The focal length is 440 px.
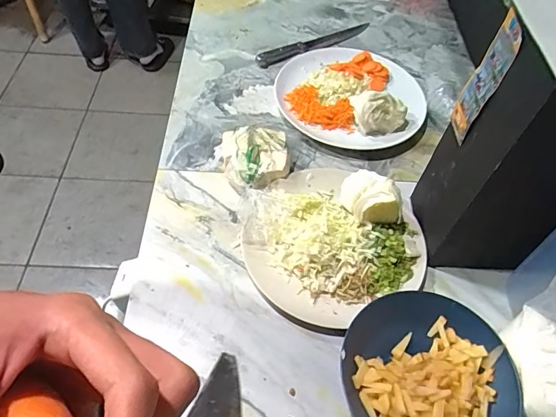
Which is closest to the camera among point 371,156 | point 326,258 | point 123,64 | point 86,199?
point 326,258

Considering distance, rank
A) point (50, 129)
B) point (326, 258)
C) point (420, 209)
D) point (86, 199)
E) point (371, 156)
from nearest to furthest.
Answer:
point (326, 258)
point (420, 209)
point (371, 156)
point (86, 199)
point (50, 129)

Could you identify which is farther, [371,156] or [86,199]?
[86,199]

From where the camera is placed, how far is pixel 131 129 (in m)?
2.074

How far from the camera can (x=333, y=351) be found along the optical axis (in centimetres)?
53.9

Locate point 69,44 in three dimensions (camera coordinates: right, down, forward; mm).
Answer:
(-1066, -840, 2259)

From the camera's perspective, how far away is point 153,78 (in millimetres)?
2226

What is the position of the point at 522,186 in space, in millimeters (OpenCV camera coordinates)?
(268, -24, 477)

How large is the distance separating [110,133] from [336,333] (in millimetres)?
1832

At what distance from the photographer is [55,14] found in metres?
2.240

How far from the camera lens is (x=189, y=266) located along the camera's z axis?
600 mm

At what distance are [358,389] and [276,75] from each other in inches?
23.06

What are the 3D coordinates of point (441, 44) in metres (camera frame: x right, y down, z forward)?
(0.356, -0.357, 0.950)

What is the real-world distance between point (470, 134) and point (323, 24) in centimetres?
57.1

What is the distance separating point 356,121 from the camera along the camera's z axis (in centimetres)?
75.2

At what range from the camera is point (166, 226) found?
63.2cm

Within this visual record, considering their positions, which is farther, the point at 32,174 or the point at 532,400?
the point at 32,174

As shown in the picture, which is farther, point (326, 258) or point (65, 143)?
point (65, 143)

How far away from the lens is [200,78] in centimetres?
83.4

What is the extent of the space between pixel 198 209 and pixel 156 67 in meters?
1.798

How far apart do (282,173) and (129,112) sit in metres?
1.664

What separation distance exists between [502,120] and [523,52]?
0.218 feet

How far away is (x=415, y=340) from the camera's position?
1.772ft
